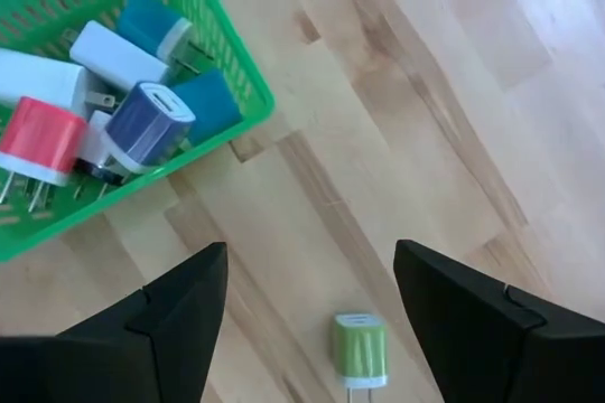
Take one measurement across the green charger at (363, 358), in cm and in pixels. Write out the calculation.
Real size: about 3.1 cm
Opposite edges: (333, 358), (387, 358)
Size in pixels = 387 - 333 = 54 px
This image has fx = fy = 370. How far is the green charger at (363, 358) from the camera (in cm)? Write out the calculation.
Depth = focal length * real size / size in pixels = 370 * 3.1 / 54 = 21.2 cm
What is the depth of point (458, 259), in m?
0.241
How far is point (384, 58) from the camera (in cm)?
24.0
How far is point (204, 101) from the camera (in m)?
0.196
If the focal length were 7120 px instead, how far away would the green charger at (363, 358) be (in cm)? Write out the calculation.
Depth = focal length * real size / size in pixels = 7120 * 3.1 / 54 = 408.7 cm
